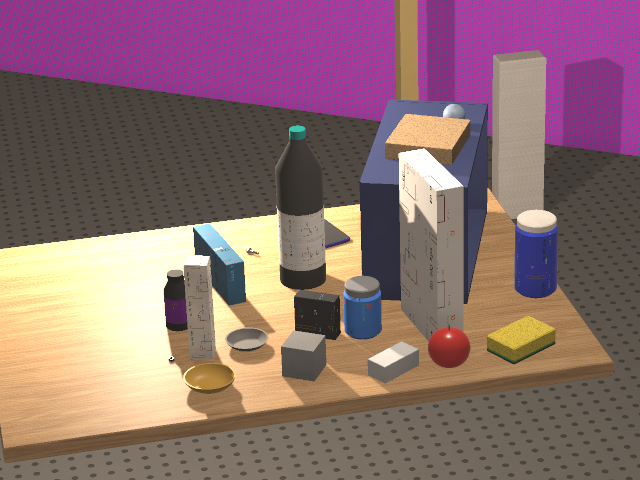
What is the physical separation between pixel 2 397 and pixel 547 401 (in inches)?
72.94

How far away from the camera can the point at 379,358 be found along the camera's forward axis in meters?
3.454

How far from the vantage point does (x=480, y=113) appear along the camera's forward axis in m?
3.886

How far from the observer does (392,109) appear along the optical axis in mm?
3918

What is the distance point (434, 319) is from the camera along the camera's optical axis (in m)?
3.517

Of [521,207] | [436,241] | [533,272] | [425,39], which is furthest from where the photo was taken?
[425,39]

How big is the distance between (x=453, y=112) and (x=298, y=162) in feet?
1.132

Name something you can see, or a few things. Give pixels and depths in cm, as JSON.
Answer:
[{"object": "block", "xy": [303, 355], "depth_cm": 344.0}, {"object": "bowl", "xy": [209, 377], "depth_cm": 347.1}]

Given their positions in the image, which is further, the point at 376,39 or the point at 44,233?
the point at 376,39

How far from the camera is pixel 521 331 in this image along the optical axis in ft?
11.565

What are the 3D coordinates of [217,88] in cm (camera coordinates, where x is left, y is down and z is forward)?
(34.5, -51.0, 672.1)

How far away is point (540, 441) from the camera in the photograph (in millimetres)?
4758

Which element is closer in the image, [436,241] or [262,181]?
[436,241]

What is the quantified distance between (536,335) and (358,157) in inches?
110.48

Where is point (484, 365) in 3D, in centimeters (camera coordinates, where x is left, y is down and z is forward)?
(-28.7, 21.9, 348.7)

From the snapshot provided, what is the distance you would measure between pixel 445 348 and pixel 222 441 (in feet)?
4.803

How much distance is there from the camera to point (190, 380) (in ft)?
11.329

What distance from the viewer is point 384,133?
3.813m
